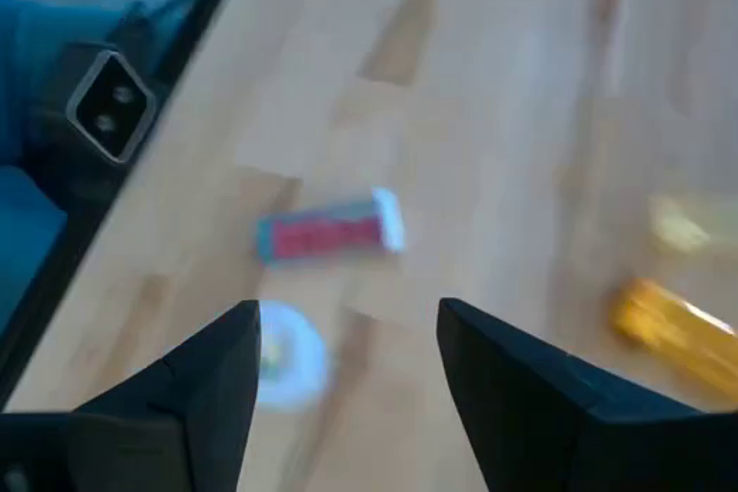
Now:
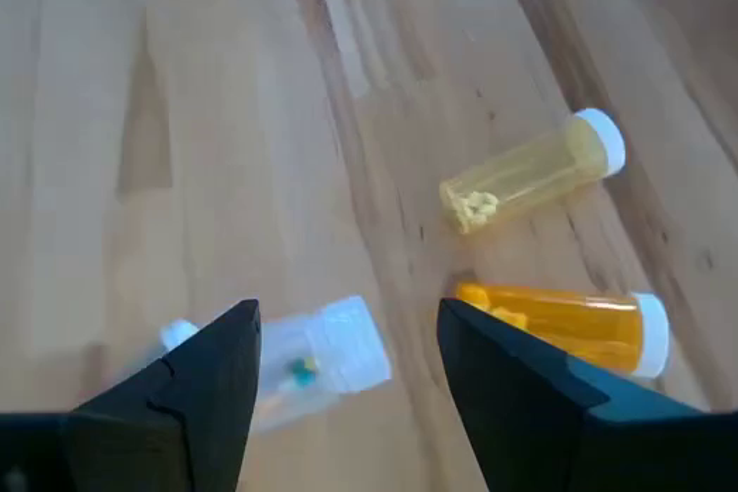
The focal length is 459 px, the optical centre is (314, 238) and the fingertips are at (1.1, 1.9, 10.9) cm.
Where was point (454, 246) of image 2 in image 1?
[643, 248]
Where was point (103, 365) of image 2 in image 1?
[293, 197]
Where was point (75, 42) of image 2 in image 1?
out of view
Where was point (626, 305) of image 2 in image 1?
out of view
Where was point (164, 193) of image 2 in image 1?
[400, 89]
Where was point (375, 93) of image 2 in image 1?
[627, 99]
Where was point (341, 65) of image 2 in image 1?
[606, 64]
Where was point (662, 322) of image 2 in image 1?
out of view
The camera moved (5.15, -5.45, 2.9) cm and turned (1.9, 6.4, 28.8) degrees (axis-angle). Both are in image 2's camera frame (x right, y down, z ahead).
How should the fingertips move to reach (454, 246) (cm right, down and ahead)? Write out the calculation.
In image 1: (643, 248)
Lens distortion: small
With the camera's turn undone = (643, 248) rotated by (-1.9, -6.4, -28.8) degrees = (543, 125)
Disparity in y = 125 - 246 = -121 px
Pixels from centre = 125 - 238 = -113 px
Depth = (focal length * move down - pixels from centre * move ahead) / disparity = (459 * (-5.45) - (-113) * 2.9) / (-121) = (-2501.55 - (-327.7)) / (-121) = -2173.85 / (-121) = 18.0 cm
Right of the camera = (x - centre x) * depth / focal length = (454 - 314) * 18.0 / 459 = 5.5 cm
Down from the camera = (y - centre y) * depth / focal length = (246 - 238) * 18.0 / 459 = 0.3 cm
Offset = (right, down, depth) - fingertips = (5.5, 0.3, 18.0) - (1.1, 1.9, 10.9) = (4.4, -1.6, 7.1) cm
Would the fingertips close on that exact spot? no
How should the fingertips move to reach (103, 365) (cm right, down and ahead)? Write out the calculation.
In image 1: (293, 197)
Lens distortion: small
With the camera's turn undone = (293, 197) rotated by (-1.9, -6.4, -28.8) degrees = (230, 239)
Disparity in x = 230 - 103 = 127 px
Pixels from centre = 230 - 314 = -84 px
Depth = (focal length * move right - pixels from centre * move ahead) / disparity = (459 * 5.15 - (-84) * 2.9) / 127 = (2363.85 - (-243.6)) / 127 = 2607.45 / 127 = 20.5 cm
Right of the camera = (x - centre x) * depth / focal length = (103 - 314) * 20.5 / 459 = -9.4 cm
Down from the camera = (y - centre y) * depth / focal length = (365 - 238) * 20.5 / 459 = 5.7 cm
Offset = (right, down, depth) - fingertips = (-9.4, 5.7, 20.5) - (1.1, 1.9, 10.9) = (-10.5, 3.8, 9.6) cm
Would the fingertips close on that exact spot? no
